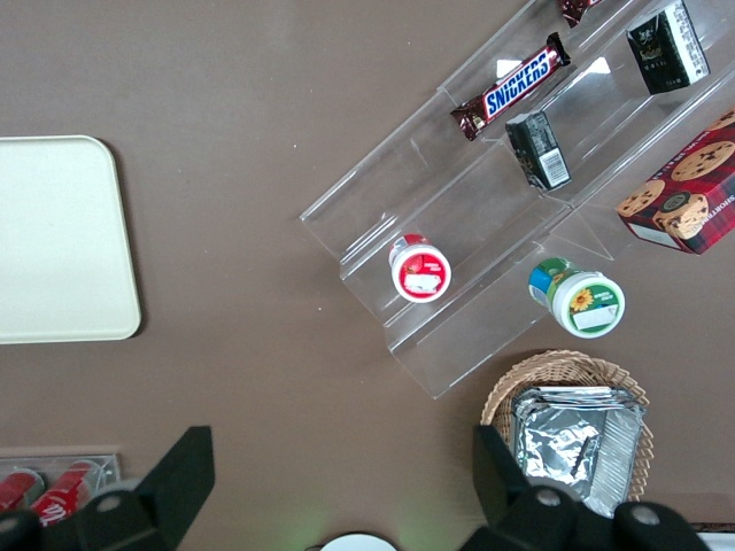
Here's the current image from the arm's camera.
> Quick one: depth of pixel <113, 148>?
About 52.7 centimetres
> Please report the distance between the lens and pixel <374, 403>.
About 62.9 centimetres
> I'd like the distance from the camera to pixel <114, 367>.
About 60.6 centimetres
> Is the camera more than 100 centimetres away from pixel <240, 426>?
No
